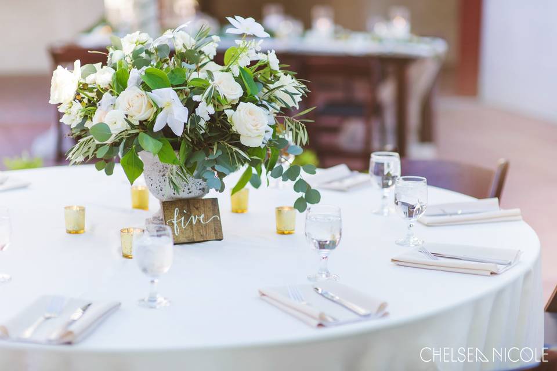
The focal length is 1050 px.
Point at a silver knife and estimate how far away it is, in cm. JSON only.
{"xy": [474, 259], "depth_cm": 226.9}
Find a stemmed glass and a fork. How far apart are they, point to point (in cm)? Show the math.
Stemmed glass: pixel (154, 259), depth: about 194.3 cm
Fork: pixel (46, 316), depth: about 194.3 cm
Difference in the image plane: about 22.7 cm
Depth difference = 194.3 - 194.3 = 0.0 cm
Straight-line distance = sqrt(difference in the image plane^2 + depth difference^2) = sqrt(22.7^2 + 0.0^2) = 22.7 cm
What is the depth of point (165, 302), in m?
2.036
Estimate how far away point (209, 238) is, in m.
2.433
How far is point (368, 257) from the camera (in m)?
2.341
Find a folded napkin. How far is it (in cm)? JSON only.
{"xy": [456, 263], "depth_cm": 222.8}
